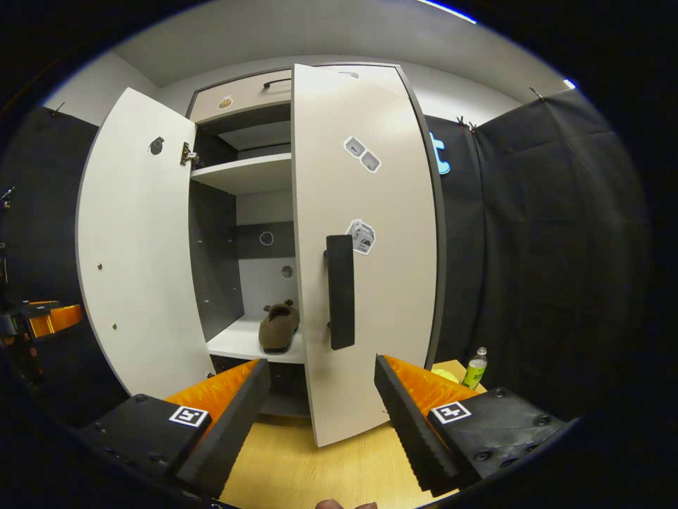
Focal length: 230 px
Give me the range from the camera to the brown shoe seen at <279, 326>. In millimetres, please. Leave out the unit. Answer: 439
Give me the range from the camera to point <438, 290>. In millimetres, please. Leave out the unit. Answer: 389
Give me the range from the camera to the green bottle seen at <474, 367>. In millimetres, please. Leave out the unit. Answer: 569
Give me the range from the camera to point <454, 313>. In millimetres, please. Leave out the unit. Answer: 1096
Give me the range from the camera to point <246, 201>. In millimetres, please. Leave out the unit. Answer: 664
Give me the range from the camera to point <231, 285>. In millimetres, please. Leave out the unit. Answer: 607
